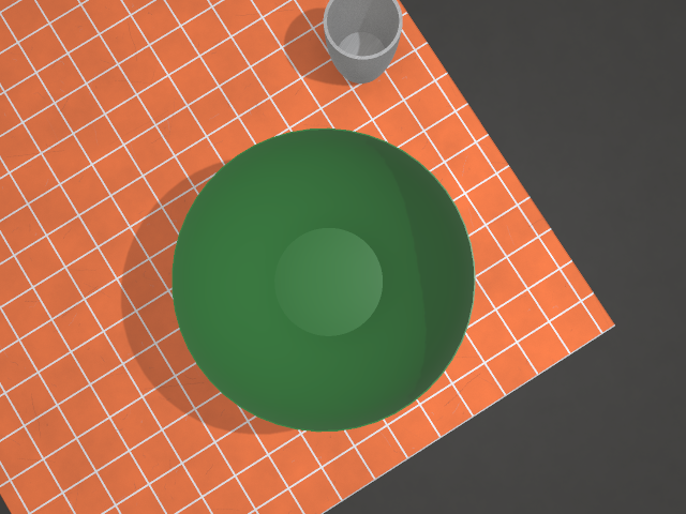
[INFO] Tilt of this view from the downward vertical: 4°
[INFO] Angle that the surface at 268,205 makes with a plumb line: 35°
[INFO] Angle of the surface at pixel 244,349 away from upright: 31°
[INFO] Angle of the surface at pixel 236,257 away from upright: 35°
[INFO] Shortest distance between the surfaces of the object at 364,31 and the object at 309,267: 8.8 centimeters
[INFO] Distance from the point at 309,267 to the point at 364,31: 26.2 centimeters
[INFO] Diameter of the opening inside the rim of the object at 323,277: 25.4 centimeters
